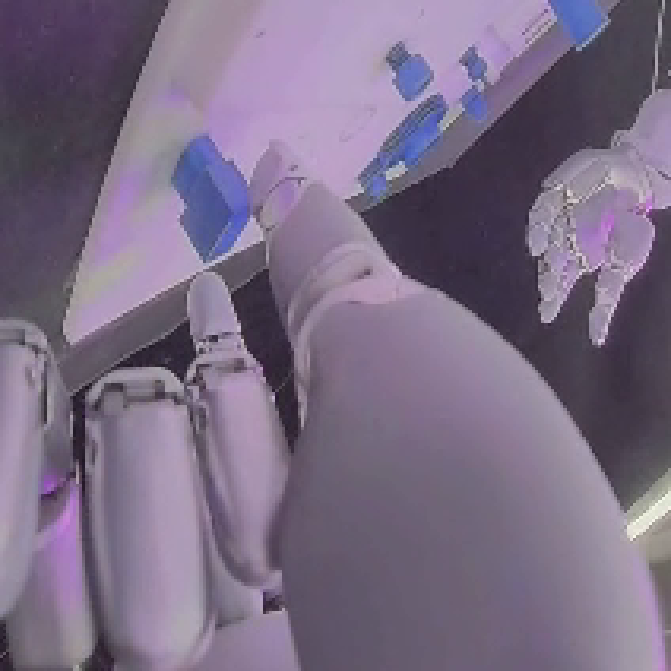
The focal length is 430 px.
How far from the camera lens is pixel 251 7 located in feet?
0.246

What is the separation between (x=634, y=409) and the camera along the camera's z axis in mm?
1090

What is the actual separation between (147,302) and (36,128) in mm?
136

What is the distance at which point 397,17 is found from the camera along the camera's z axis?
0.114 m

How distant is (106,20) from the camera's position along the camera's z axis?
0.070 meters

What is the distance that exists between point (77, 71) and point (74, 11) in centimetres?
1.3

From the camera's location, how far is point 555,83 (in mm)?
780

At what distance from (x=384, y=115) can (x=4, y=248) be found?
20.4cm

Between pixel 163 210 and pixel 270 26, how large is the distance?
0.077m

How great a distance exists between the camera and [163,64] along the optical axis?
0.086 meters

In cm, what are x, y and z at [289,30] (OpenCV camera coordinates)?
(-1.0, -5.5, 8.6)

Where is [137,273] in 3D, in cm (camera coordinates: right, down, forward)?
(-8.1, -2.1, 16.4)

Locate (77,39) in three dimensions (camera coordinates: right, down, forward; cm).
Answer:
(-5.0, -4.7, 6.8)

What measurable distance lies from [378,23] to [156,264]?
0.390ft

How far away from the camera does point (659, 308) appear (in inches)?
39.29

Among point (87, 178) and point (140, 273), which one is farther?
point (140, 273)

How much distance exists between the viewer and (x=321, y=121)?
0.179 meters

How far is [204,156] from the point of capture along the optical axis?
0.385 feet

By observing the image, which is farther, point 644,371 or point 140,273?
point 644,371

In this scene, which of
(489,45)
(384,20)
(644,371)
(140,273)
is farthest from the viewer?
(644,371)

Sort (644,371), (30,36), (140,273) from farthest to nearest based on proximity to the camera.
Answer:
(644,371), (140,273), (30,36)

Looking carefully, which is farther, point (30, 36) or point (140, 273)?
point (140, 273)
